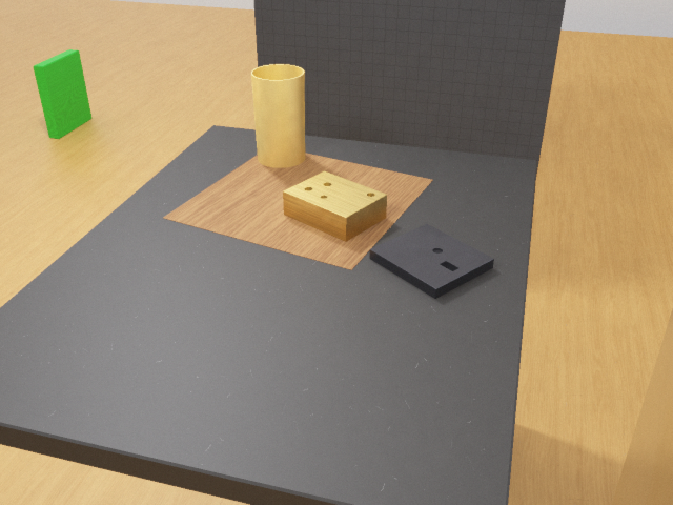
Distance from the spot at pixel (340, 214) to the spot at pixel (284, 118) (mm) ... 231 mm
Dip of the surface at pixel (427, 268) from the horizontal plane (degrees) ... 0°
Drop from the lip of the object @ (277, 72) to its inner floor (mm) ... 132 mm
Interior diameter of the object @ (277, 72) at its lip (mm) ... 74 mm
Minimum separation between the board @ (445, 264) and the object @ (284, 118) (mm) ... 271 mm
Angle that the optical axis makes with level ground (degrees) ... 32°
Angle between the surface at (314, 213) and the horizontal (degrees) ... 90°
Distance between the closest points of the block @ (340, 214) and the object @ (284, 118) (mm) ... 104 mm
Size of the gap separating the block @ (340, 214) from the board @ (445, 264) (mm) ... 47 mm
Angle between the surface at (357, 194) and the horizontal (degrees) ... 0°
